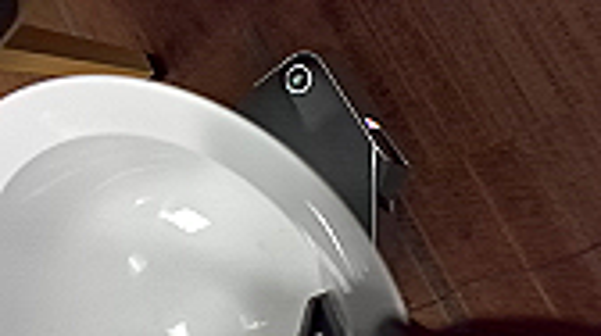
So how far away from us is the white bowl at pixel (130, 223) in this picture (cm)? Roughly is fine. 17 centimetres.
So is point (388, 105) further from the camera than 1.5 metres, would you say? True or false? False.
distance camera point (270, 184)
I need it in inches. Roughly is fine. 5 inches.
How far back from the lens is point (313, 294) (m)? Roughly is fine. 0.16 metres.
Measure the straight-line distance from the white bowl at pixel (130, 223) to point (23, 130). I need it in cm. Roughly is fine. 6 centimetres.
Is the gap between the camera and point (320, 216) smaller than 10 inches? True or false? True.
